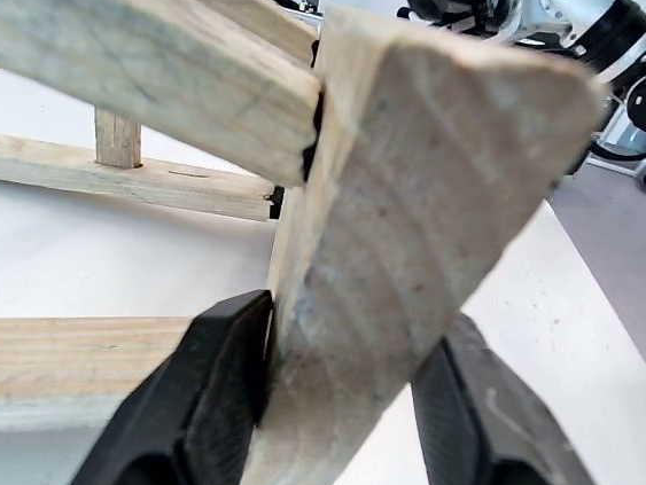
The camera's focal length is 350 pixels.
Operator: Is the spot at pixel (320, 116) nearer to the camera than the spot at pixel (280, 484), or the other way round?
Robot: The spot at pixel (320, 116).
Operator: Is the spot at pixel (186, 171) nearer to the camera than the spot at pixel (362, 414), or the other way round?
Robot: The spot at pixel (362, 414).
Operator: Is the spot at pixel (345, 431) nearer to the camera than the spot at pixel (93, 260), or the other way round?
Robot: The spot at pixel (345, 431).
